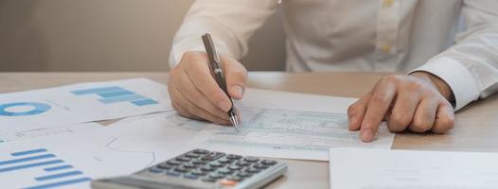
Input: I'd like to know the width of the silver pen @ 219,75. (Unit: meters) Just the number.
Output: 0.011
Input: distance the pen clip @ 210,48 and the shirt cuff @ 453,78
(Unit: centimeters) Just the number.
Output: 32.7
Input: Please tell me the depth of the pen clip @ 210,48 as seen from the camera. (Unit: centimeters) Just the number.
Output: 125.1
